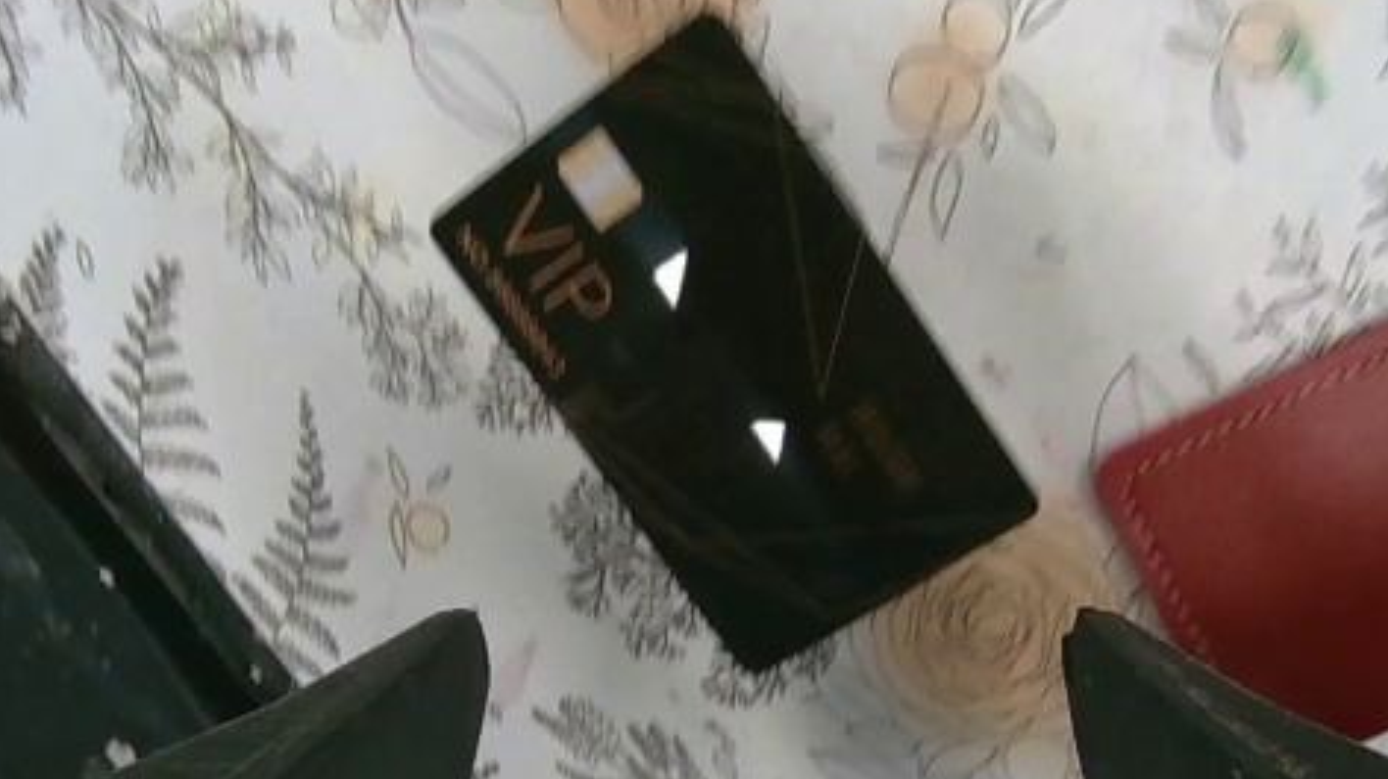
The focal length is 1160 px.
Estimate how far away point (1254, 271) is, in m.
0.156
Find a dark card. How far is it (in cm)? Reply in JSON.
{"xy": [669, 254], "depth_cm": 16.6}
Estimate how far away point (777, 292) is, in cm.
16.6
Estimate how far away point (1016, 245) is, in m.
0.159
